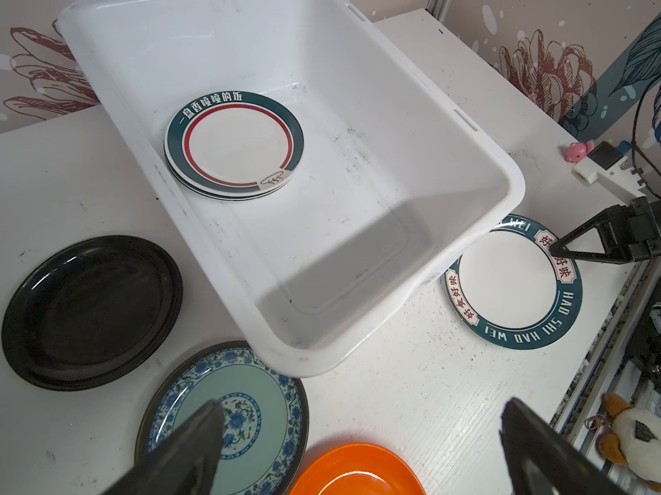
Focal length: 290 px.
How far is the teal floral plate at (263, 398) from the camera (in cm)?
27.6
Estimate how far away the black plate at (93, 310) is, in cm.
30.5
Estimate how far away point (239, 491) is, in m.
0.264
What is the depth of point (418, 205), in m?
0.431
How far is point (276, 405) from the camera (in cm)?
29.9
